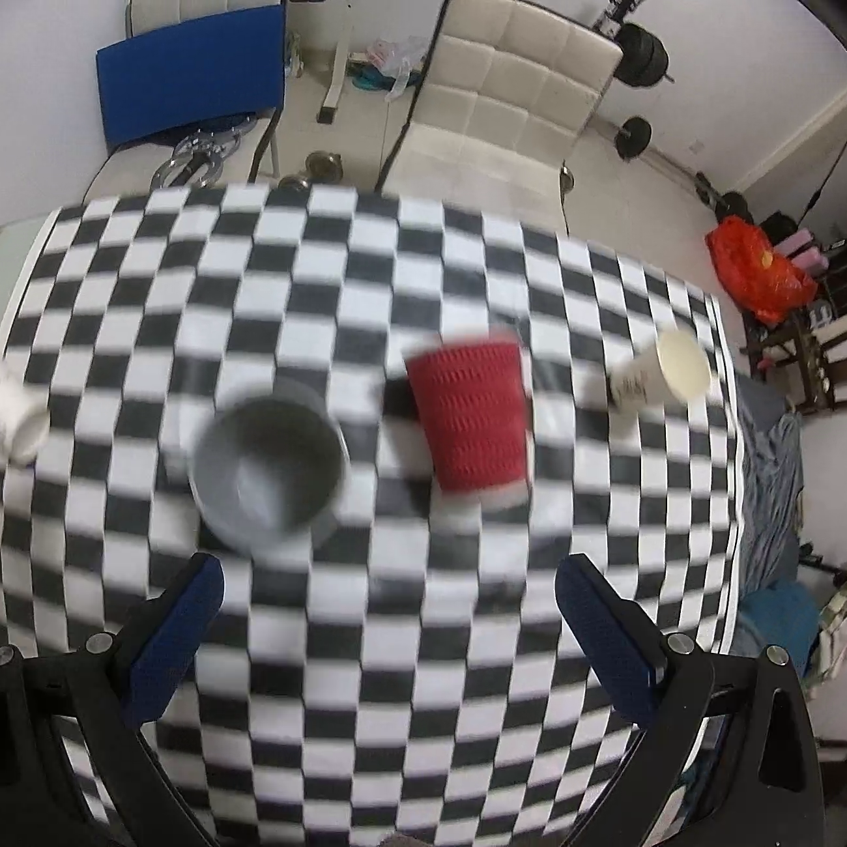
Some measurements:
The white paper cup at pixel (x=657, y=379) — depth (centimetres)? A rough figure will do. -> 28 centimetres
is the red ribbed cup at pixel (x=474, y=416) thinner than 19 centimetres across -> Yep
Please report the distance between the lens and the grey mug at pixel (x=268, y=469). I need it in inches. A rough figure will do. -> 10 inches
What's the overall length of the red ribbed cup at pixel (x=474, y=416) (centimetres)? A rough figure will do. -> 11 centimetres
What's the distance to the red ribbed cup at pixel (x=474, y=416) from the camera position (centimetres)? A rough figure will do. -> 25 centimetres
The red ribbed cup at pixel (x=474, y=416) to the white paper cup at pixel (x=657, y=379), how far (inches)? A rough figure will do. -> 7 inches
